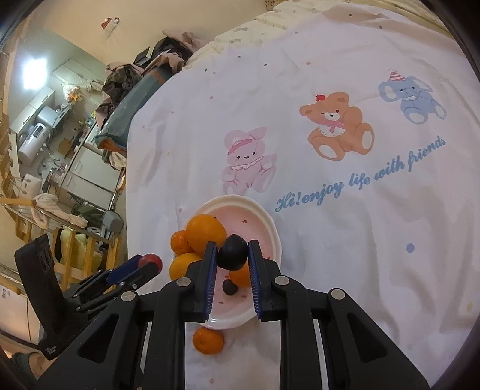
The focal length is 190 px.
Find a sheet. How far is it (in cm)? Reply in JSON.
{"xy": [359, 107], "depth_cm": 21.2}
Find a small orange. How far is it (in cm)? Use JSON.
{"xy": [209, 341], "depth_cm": 19.4}
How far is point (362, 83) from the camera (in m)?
0.214
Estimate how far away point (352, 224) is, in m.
0.176
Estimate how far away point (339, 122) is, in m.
0.229
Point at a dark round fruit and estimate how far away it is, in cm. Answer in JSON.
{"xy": [232, 256], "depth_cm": 11.7}
